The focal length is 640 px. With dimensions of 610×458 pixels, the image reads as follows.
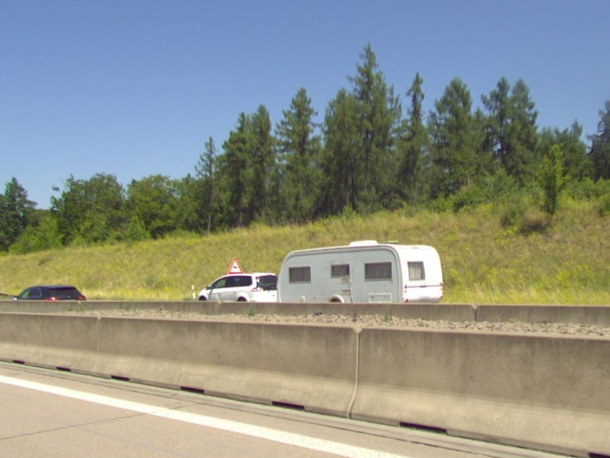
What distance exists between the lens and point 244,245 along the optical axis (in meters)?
52.1

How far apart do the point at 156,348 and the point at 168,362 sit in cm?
38

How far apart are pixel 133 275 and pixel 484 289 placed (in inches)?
1659

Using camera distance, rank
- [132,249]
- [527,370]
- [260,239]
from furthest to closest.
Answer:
[132,249], [260,239], [527,370]

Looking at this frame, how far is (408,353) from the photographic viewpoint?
665 centimetres

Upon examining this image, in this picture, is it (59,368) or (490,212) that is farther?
(490,212)

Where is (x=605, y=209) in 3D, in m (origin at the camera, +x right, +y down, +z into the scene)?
(15.64, -1.00, 32.53)

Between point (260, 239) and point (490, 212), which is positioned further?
point (260, 239)

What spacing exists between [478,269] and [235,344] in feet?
46.6

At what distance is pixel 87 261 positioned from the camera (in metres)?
69.9

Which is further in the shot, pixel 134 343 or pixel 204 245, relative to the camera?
pixel 204 245

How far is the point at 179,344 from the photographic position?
9573 millimetres

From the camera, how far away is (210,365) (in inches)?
354

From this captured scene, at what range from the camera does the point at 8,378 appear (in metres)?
11.3

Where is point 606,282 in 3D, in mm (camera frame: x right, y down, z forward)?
(13321, 2291, 27315)

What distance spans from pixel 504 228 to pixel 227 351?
29.7 metres

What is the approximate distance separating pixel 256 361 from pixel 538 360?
3.92 m

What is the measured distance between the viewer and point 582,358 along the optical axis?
5.40 metres

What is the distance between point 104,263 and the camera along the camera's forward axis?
65667mm

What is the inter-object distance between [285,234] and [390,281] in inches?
1112

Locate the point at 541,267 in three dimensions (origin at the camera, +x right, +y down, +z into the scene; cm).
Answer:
(1169, 182, 3076)

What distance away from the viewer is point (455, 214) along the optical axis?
4214 cm

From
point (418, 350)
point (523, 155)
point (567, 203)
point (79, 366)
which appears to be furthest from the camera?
point (523, 155)
